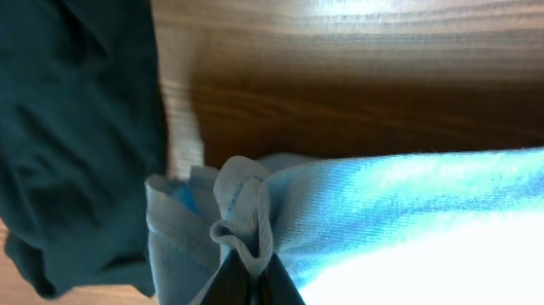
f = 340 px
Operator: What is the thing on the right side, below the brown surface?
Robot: It's a piece of light blue fabric, with part of it washed out to white by bright light.
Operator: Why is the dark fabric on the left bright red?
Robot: It isn't red; the dark fabric on the left looks black or very dark green.
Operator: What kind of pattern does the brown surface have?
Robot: It has a streaky wood-grain pattern in lighter and darker brown.
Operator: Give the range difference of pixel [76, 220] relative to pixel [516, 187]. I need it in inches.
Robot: The camera's distance to pixel [76, 220] is greater than its distance to pixel [516, 187] by 1.4 inches.
